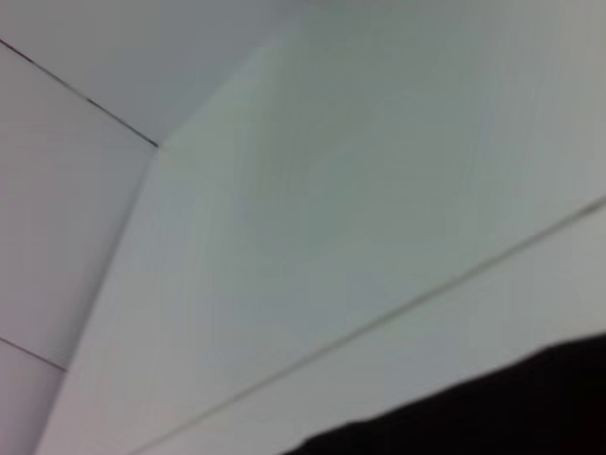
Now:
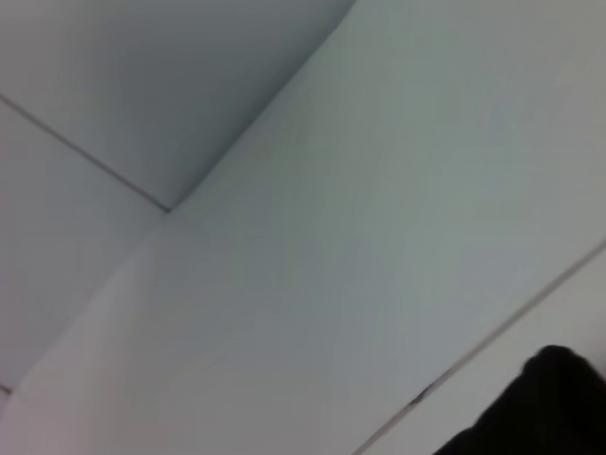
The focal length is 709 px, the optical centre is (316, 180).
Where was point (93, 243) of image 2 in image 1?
[240, 15]
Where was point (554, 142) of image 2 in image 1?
out of view
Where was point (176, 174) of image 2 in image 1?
out of view
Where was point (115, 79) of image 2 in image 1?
out of view
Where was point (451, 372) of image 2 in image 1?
out of view
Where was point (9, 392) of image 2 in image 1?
[157, 146]
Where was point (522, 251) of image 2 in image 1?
out of view
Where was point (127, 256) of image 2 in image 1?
[272, 32]
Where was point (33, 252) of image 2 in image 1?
[184, 17]
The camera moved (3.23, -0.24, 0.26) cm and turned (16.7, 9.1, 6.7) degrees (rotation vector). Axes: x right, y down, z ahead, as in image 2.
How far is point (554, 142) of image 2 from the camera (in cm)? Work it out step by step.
Same point in image 1: out of view, so can't triangulate
Estimated depth ≈ 37.3 cm
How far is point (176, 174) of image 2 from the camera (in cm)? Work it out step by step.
Same point in image 1: out of view, so can't triangulate
Estimated depth ≈ 90.7 cm
